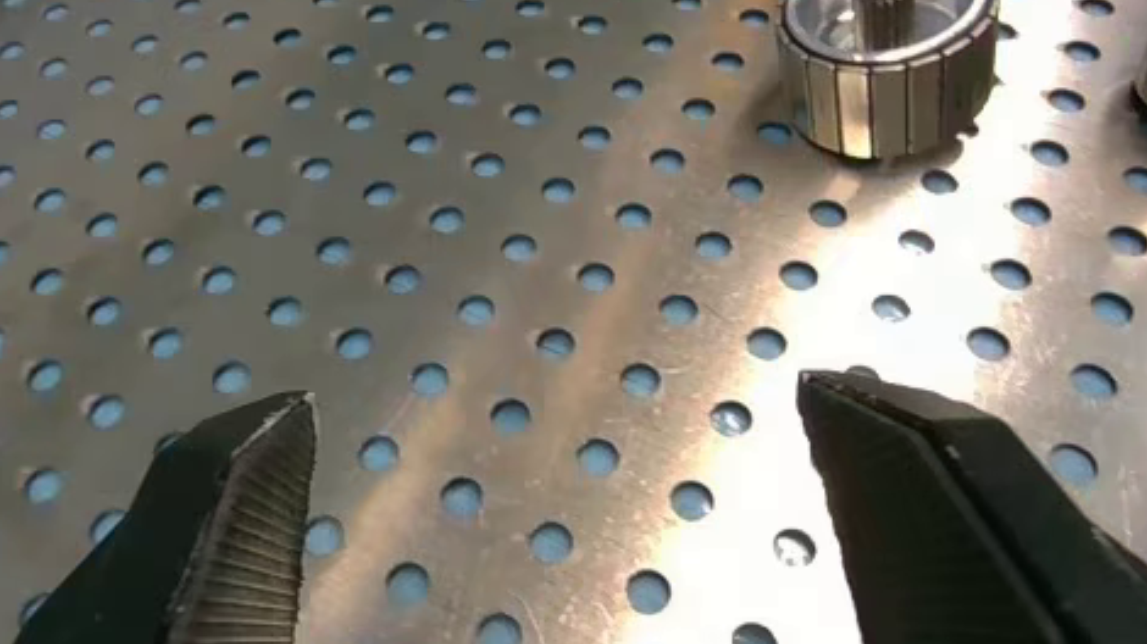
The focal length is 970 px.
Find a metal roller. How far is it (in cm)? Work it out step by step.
Position in the image: (891, 91)
Opposite edges: (779, 48), (994, 48)
Span in the image = 994 - 779 = 215 px
Physical span ≈ 4.1 cm
Depth = focal length * physical span / span in the image = 970 * 4.1 / 215 = 18.5 cm
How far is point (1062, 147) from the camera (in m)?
0.203
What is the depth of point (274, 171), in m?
0.236
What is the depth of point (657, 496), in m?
0.171
